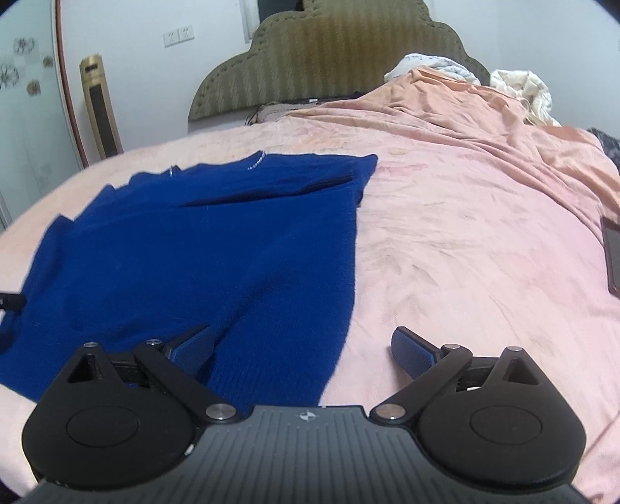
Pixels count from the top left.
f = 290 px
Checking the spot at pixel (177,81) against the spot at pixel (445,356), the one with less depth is the spot at pixel (445,356).
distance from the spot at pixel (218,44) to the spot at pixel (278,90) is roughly 1.5 feet
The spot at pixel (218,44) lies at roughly 4.0 feet from the camera.
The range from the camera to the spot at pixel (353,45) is 4.3 feet.
